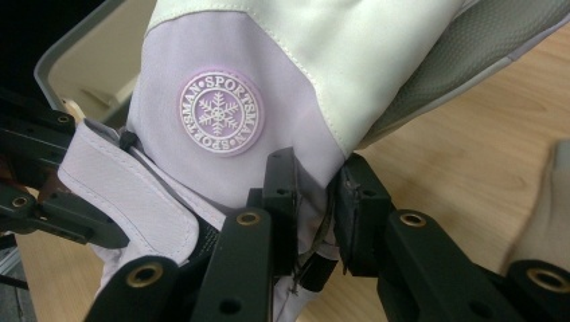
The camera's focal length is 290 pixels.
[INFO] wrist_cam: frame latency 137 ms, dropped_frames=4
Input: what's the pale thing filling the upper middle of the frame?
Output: a lilac and white glove
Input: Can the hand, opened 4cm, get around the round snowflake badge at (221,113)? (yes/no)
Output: Yes.
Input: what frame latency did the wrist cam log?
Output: The logged frame latency was 137 ms.
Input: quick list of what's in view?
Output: glove, black gripper parts, wooden surface, pale container
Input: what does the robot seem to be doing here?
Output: handling a piece of winter wear
